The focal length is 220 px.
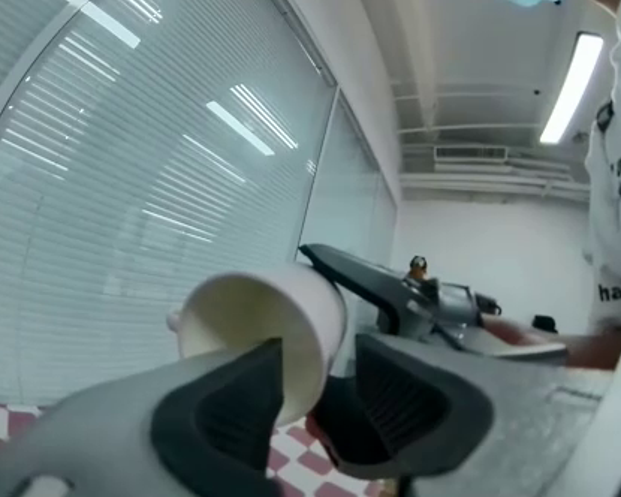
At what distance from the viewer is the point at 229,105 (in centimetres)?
70.5

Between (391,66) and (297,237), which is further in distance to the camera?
(391,66)

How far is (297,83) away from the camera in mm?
1009

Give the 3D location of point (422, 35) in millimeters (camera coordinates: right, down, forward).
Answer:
(1220, -2281, 1667)

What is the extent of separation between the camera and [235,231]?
842mm

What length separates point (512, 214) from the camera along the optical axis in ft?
10.006

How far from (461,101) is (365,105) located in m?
1.740

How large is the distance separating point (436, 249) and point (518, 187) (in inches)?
66.35

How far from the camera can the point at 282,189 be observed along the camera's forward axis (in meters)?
1.050

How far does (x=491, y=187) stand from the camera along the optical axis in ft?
9.579

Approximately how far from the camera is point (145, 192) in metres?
0.528

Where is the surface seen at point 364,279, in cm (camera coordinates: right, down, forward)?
(4.0, 2.3, 16.5)

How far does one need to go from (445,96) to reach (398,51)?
890mm

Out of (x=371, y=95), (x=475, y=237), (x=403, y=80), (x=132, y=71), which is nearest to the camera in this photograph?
(x=132, y=71)

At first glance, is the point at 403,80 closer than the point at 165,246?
No

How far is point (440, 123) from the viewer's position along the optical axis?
9.376ft

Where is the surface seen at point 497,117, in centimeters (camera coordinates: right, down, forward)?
(271.5, -184.1, 236.6)

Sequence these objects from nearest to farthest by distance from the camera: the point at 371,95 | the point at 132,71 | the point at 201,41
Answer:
1. the point at 132,71
2. the point at 201,41
3. the point at 371,95

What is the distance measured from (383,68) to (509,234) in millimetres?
3242

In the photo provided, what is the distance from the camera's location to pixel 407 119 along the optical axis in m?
3.064

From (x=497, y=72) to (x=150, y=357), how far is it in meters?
3.872

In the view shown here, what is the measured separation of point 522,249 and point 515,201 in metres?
0.875

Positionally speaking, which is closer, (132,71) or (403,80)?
(132,71)
